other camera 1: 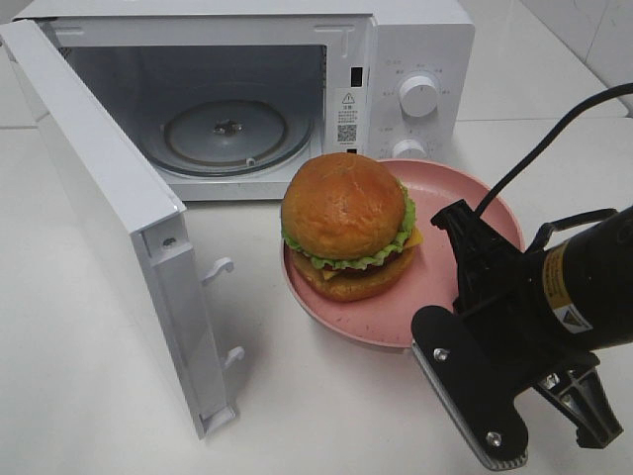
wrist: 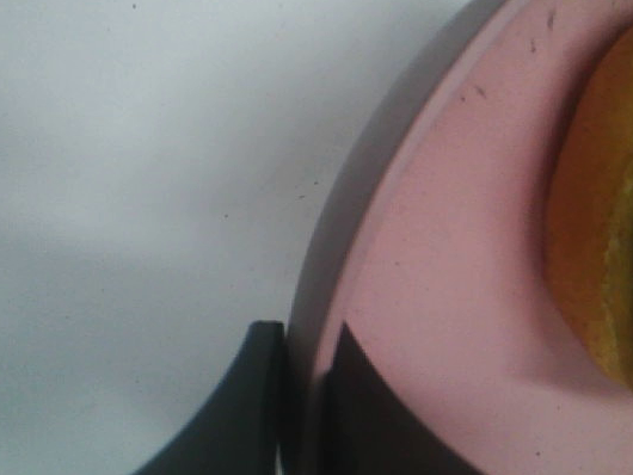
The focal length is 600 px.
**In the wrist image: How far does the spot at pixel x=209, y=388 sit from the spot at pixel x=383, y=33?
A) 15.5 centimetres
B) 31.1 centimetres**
A

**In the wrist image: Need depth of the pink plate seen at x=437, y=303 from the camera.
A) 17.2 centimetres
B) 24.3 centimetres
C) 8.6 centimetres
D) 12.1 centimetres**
D

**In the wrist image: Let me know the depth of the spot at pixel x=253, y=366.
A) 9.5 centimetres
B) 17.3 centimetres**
A

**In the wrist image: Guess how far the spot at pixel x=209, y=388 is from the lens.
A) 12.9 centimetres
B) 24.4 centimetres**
B

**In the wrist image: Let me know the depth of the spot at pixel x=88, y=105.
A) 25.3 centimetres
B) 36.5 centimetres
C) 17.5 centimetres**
C

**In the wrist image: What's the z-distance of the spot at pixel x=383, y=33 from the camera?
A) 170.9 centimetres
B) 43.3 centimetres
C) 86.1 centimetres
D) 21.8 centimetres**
D

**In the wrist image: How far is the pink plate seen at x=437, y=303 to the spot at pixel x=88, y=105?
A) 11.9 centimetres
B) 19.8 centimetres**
A

